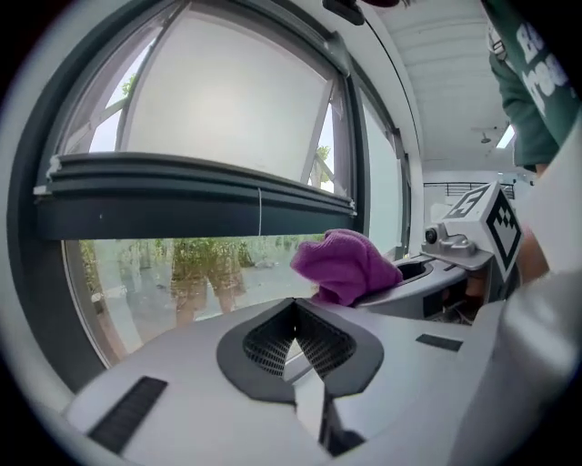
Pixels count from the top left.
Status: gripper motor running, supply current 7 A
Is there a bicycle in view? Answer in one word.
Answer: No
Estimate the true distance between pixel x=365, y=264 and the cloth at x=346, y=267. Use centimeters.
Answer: Straight line: 2.1 centimeters.
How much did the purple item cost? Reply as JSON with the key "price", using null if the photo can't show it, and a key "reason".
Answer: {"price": null, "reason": "The photo does not show what the purple item cost."}
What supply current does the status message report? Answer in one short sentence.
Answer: The reported supply current is 7 A.
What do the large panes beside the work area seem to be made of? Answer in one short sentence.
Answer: They seem to be made of clear glass.
